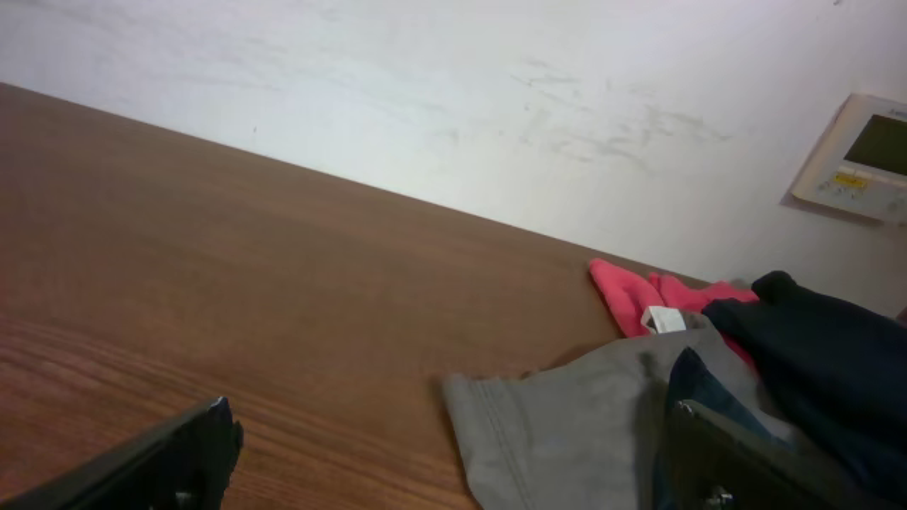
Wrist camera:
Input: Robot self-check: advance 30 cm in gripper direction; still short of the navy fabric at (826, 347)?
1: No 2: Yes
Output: 1
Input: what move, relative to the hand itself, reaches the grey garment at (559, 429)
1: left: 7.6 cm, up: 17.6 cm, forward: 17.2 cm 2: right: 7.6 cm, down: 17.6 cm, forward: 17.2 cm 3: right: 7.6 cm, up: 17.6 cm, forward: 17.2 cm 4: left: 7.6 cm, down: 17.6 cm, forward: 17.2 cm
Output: 2
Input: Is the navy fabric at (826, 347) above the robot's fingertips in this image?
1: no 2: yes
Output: 2
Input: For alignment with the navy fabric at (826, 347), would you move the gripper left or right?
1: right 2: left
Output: 1
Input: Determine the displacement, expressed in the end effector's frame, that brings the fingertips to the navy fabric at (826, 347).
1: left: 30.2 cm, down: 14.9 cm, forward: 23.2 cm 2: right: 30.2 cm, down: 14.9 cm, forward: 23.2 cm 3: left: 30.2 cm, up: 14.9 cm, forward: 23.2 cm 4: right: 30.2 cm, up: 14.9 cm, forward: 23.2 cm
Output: 2
